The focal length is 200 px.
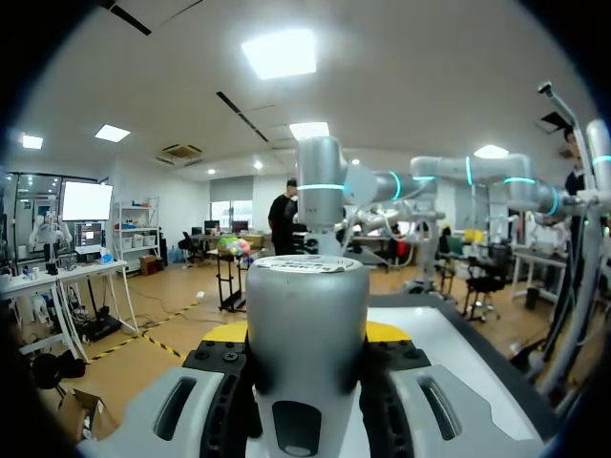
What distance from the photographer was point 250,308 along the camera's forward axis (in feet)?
0.246

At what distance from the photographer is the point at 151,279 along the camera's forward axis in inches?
116.84

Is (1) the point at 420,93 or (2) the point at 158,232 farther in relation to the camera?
(2) the point at 158,232

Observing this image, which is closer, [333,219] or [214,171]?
[333,219]

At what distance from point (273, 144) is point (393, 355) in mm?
4073

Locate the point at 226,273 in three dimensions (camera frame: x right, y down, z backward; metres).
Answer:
(-1.611, 0.713, -3.625)

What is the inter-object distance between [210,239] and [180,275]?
130.1 cm

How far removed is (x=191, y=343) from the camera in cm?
141.5

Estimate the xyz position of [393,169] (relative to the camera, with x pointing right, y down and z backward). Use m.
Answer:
(2.107, -1.697, -4.621)

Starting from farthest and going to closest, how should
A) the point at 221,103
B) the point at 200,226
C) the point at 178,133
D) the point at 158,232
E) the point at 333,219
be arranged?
1. the point at 200,226
2. the point at 158,232
3. the point at 178,133
4. the point at 221,103
5. the point at 333,219

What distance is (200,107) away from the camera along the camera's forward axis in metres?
1.961

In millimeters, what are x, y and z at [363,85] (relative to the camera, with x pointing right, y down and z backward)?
(601, -1722, -1776)

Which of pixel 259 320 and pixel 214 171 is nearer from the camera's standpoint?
pixel 259 320

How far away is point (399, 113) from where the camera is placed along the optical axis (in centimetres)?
225.7

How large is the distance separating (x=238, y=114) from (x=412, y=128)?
2.679m

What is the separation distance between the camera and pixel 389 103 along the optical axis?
206.7 centimetres

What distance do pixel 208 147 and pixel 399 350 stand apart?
4256mm

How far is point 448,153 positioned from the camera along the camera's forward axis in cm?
330.6

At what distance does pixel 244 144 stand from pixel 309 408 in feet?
13.483

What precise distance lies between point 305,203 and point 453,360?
489mm

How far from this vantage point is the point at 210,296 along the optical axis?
2.635m

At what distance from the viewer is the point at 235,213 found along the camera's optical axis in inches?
204.94

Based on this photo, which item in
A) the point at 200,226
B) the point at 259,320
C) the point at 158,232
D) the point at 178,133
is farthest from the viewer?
the point at 200,226
